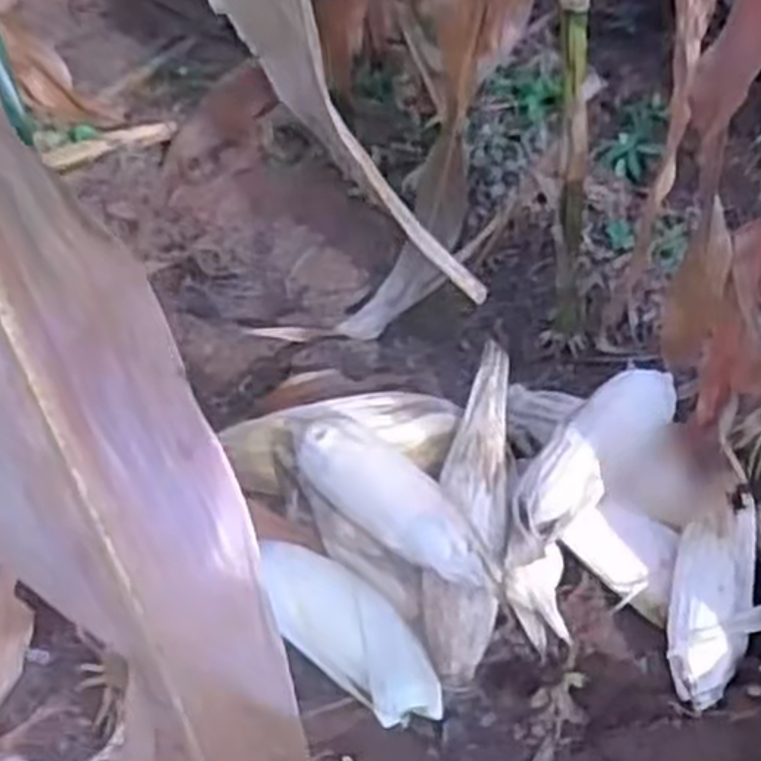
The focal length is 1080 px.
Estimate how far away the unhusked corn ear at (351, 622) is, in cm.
92.1
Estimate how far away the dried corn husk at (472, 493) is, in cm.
97.7
